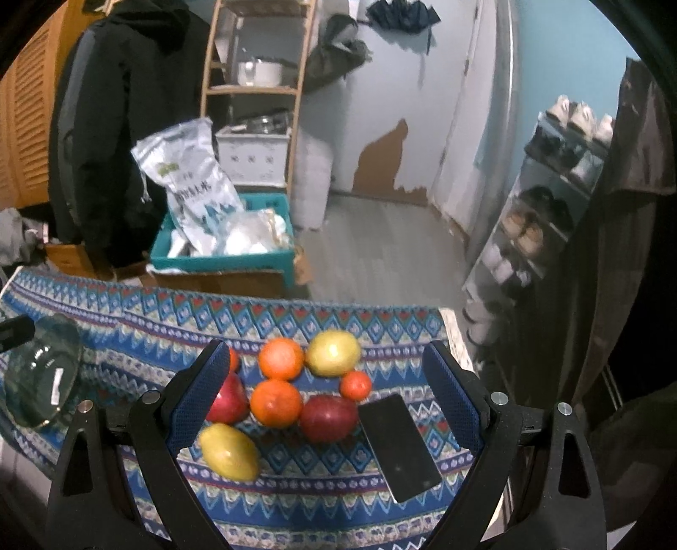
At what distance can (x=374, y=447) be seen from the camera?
28.7 cm

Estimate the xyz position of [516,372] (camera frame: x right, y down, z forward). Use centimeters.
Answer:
(54.4, 28.3, 56.8)

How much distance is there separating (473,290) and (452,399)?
3.944 feet

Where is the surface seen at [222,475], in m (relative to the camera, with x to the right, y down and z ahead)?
(-0.119, 0.229, 0.212)

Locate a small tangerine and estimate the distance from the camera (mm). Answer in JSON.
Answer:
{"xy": [356, 385], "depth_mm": 331}

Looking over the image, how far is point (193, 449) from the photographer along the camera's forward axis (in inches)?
9.93

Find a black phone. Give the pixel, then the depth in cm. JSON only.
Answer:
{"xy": [398, 449], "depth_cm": 28.6}

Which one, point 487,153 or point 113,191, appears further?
point 487,153

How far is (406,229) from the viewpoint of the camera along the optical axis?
4.860 ft

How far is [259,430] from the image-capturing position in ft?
0.980

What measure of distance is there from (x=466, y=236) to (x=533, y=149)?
35.58 inches

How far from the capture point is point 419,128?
140.9cm

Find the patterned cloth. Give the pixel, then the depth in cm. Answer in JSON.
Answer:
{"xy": [127, 339], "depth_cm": 32.2}

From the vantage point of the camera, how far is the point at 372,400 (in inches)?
13.73

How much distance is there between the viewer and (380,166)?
1590mm

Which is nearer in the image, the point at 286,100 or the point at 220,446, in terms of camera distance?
the point at 220,446

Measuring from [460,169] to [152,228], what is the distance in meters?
1.697

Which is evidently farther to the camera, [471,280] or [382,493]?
[471,280]

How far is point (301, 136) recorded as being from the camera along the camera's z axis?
985mm

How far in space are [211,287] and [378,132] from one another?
1368 millimetres

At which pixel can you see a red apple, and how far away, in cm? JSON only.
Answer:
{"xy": [328, 417], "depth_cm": 27.1}
